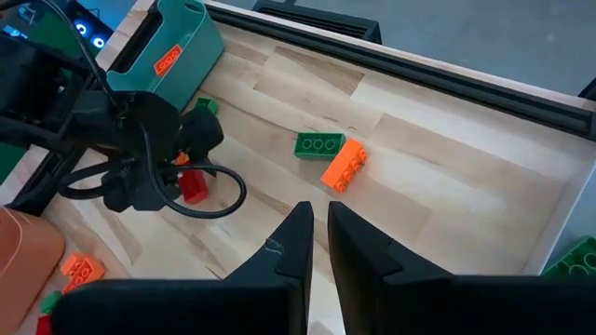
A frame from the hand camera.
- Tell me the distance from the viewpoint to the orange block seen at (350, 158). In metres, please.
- About 0.366 m
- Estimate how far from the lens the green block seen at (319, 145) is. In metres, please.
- About 0.407 m
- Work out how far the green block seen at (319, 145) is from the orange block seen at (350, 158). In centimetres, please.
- About 5.7 cm
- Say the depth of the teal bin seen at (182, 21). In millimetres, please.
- About 585 mm
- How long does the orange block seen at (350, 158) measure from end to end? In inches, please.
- About 2.5 in
